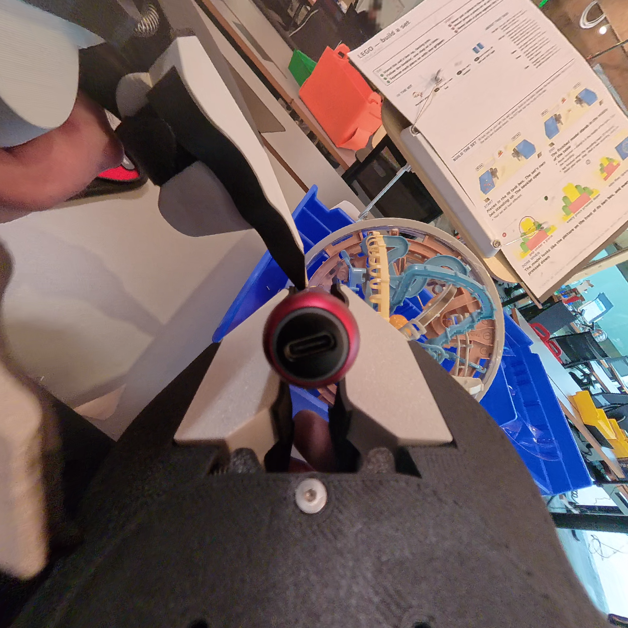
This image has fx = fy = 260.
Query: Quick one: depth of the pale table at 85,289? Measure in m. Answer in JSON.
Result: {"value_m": 0.195}
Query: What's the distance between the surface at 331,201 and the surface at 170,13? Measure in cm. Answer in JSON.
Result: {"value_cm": 44.5}
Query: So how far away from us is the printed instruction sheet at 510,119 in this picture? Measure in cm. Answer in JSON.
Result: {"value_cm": 36.7}
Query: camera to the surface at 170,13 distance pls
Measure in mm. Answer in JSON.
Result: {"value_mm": 83}
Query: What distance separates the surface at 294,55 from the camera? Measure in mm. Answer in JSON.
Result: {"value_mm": 1622}
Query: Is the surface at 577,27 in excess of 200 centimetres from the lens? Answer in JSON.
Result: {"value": true}
